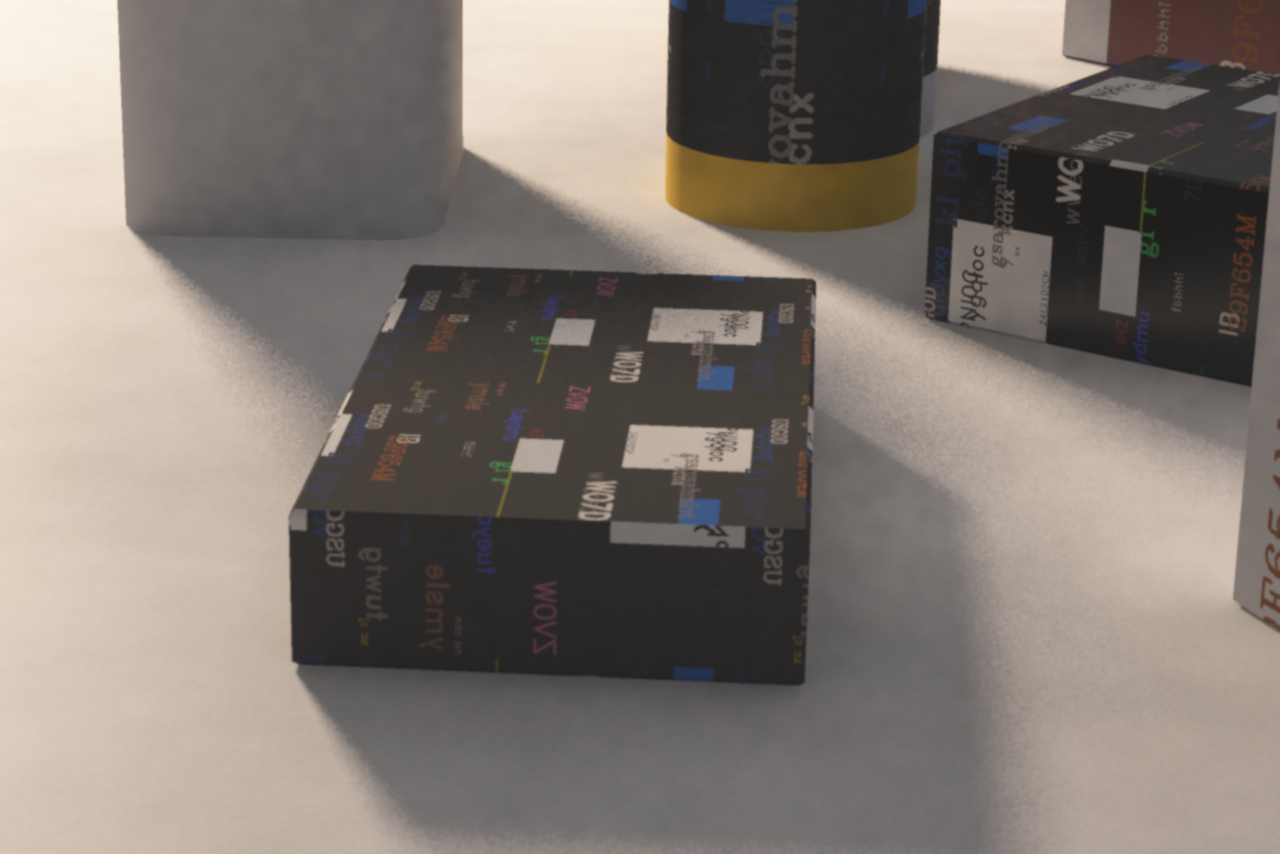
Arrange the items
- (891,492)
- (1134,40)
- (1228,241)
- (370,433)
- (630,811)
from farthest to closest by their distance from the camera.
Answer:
(1134,40)
(1228,241)
(891,492)
(370,433)
(630,811)

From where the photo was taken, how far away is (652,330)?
1.620 ft

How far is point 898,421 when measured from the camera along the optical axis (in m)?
0.53

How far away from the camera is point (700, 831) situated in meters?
0.37

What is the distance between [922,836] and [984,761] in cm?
2.4

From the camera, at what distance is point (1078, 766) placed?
394mm

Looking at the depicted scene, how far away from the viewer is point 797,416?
454 millimetres

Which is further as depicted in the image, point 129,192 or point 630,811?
point 129,192

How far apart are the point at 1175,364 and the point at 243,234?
201mm

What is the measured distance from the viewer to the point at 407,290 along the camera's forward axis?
513 millimetres

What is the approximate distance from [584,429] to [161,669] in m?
0.07

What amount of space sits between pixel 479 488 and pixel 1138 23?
42.2cm

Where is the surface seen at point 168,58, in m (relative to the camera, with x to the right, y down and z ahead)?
(-0.098, -0.076, 0.617)

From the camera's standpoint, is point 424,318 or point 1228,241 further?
point 1228,241

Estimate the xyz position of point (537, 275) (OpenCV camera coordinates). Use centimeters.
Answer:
(-1.8, -2.7, 52.3)

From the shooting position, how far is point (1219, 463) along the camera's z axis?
50.7 centimetres

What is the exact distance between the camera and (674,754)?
0.40 meters
